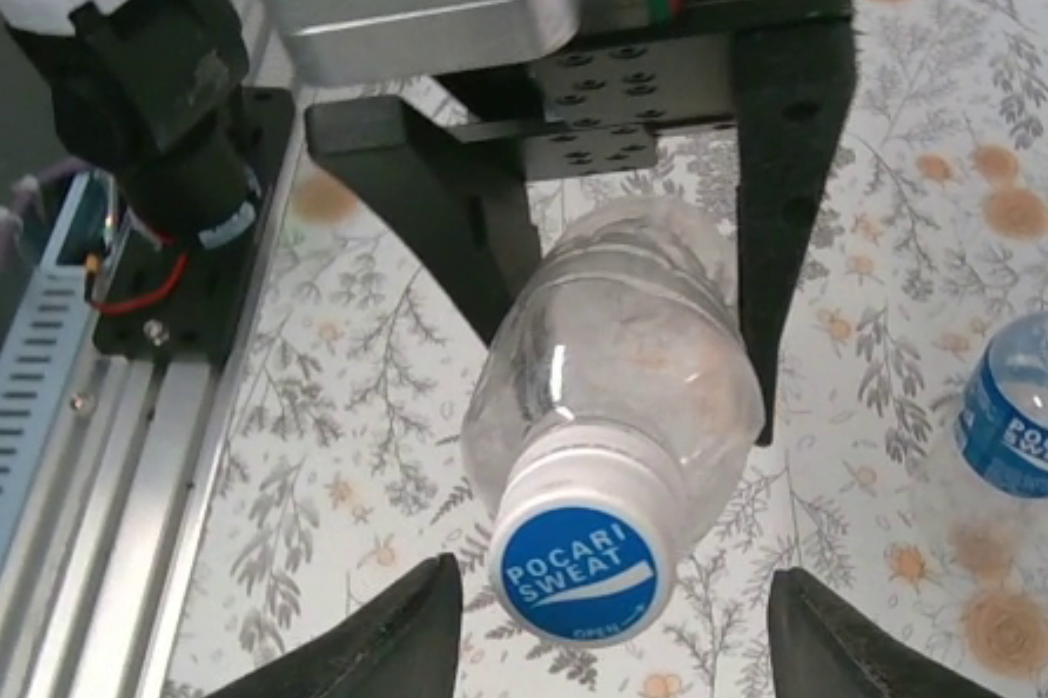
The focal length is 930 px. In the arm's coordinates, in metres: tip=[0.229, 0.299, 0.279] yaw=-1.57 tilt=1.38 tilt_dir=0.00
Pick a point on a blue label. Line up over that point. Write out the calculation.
Blue label: pixel (576, 565)
Going straight down, the gripper lands at: (614, 587)
Gap right in the picture: about -0.006 m
Gap up in the picture: about 0.000 m
Picture right, in the arm's axes = (cos(yaw), sin(yaw)) = (cos(-1.57), sin(-1.57)) = (0.001, -1.000)
Picture up, in the arm's axes = (-sin(yaw), cos(yaw)) = (1.000, 0.001)
Move = gap right * picture right + gap up * picture up = -0.006 * (0.001, -1.000) + 0.000 * (1.000, 0.001) = (0.000, 0.006) m
New position = tip + move = (0.229, 0.299) + (0.000, 0.006) = (0.229, 0.305) m
Distance to move = sqrt(0.000^2 + 0.006^2) = 0.006 m
Already lined up (within 0.02 m)? 0.006 < 0.02, so yes
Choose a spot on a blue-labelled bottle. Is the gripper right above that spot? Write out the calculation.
Blue-labelled bottle: pixel (612, 424)
Going straight down, the gripper lands at: (614, 587)
Gap right in the picture: about -0.001 m
Gap up in the picture: about 0.026 m
Picture right, in the arm's axes = (cos(yaw), sin(yaw)) = (cos(-1.57), sin(-1.57)) = (0.001, -1.000)
Picture up, in the arm's axes = (-sin(yaw), cos(yaw)) = (1.000, 0.001)
Move = gap right * picture right + gap up * picture up = -0.001 * (0.001, -1.000) + 0.026 * (1.000, 0.001) = (0.026, 0.001) m
New position = tip + move = (0.229, 0.299) + (0.026, 0.001) = (0.255, 0.300) m
Distance to move = sqrt(0.026^2 + 0.001^2) = 0.026 m
Lined up (within 0.02 m)? 0.026 >= 0.02, so no
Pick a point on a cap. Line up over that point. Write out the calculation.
Cap: pixel (590, 506)
Going straight down, the gripper lands at: (614, 587)
Gap right in the picture: about -0.004 m
Gap up in the picture: about 0.006 m
Picture right, in the arm's axes = (cos(yaw), sin(yaw)) = (cos(-1.57), sin(-1.57)) = (0.001, -1.000)
Picture up, in the arm's axes = (-sin(yaw), cos(yaw)) = (1.000, 0.001)
Move = gap right * picture right + gap up * picture up = -0.004 * (0.001, -1.000) + 0.006 * (1.000, 0.001) = (0.006, 0.004) m
New position = tip + move = (0.229, 0.299) + (0.006, 0.004) = (0.235, 0.303) m
Distance to move = sqrt(0.006^2 + 0.004^2) = 0.007 m
Already lined up (within 0.02 m)? 0.007 < 0.02, so yes
